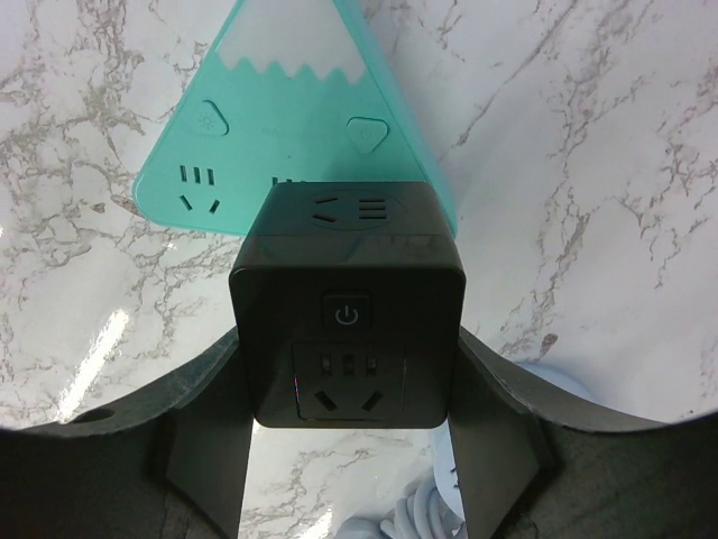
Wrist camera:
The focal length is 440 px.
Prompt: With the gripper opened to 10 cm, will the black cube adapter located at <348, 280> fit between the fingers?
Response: yes

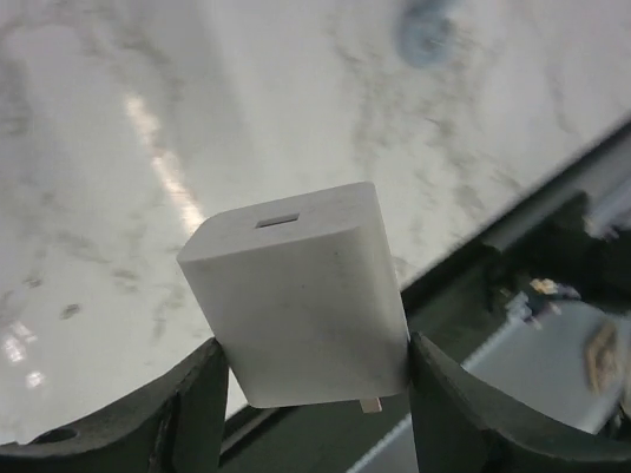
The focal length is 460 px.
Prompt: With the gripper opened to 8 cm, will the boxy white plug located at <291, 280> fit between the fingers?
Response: yes

